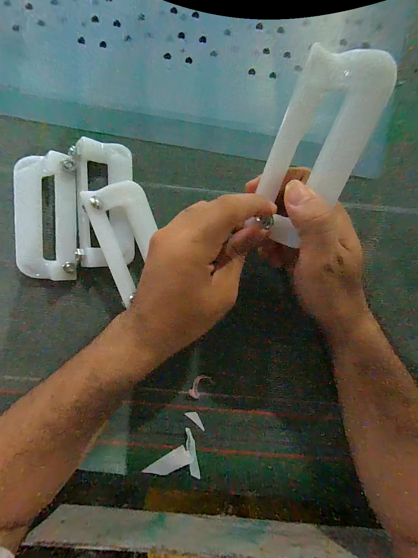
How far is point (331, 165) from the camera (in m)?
0.162
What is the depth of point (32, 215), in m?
0.231
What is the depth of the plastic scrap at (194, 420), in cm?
26.1
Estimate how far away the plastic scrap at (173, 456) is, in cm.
26.4
